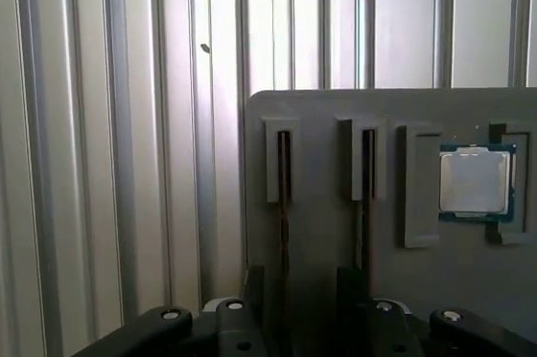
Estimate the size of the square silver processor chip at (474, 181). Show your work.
True span: about 3.1 cm
Opposite edges: (440, 181), (510, 181)
Apparent span = 510 - 440 = 70 px
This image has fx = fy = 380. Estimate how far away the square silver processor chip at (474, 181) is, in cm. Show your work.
Distance = focal length * true span / apparent span = 380 * 3.1 / 70 = 16.8 cm
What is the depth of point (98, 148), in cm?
18.3
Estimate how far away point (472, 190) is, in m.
0.177
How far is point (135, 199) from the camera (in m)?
0.187
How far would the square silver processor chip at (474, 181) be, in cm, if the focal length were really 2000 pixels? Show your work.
Distance = focal length * true span / apparent span = 2000 * 3.1 / 70 = 88.6 cm
